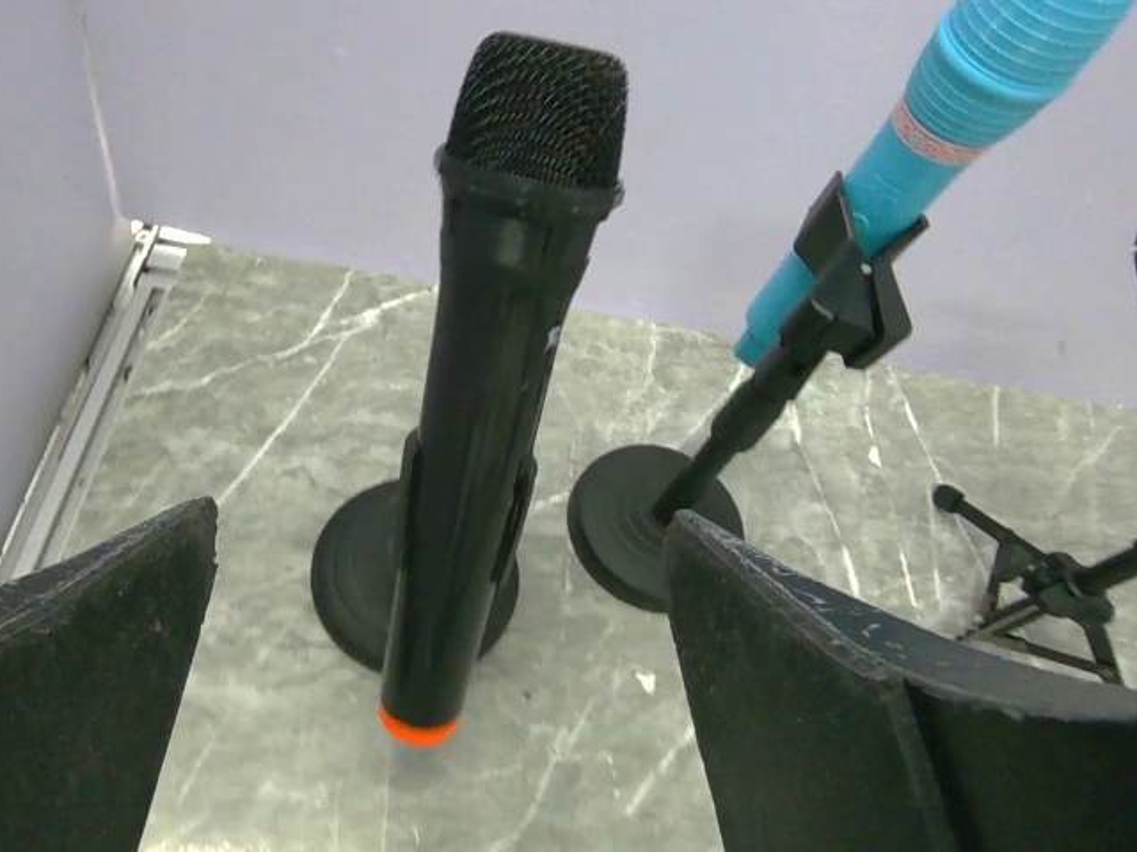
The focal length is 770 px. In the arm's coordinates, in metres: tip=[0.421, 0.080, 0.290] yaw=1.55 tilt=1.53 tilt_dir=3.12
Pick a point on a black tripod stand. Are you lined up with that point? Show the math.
Black tripod stand: pixel (1065, 586)
Spot straight below the gripper: (365, 801)
Error right in the picture ≈ 0.352 m
Error up in the picture ≈ 0.101 m
Picture right, in the arm's axes = (cos(yaw), sin(yaw)) = (cos(1.55), sin(1.55)) = (0.021, 1.000)
Picture up, in the arm's axes = (-sin(yaw), cos(yaw)) = (-1.000, 0.021)
Move = error right × picture right + error up × picture up = 0.352 × (0.021, 1.000) + 0.101 × (-1.000, 0.021) = (-0.094, 0.354) m
New position = tip + move = (0.421, 0.080) + (-0.094, 0.354) = (0.327, 0.434) m
Distance to move = √((-0.094)² + 0.354²) = 0.366 m
Lined up (within 0.02 m)? 0.366 ≥ 0.02, so no
